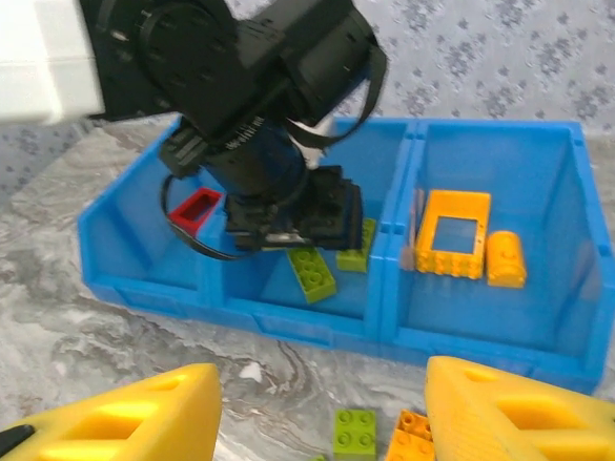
**Tell me the distance between the blue bin @ (485, 344) and pixel (243, 299). [m]**
0.202

**How much extra distance from the camera does pixel (372, 196) have compared with the blue bin @ (485, 344) in m?**
0.197

**Next, the distance between pixel (372, 196) and pixel (407, 60). [m]**
0.227

**From the camera's point of view, is pixel (601, 360) or pixel (407, 60) farther away?**
pixel (407, 60)

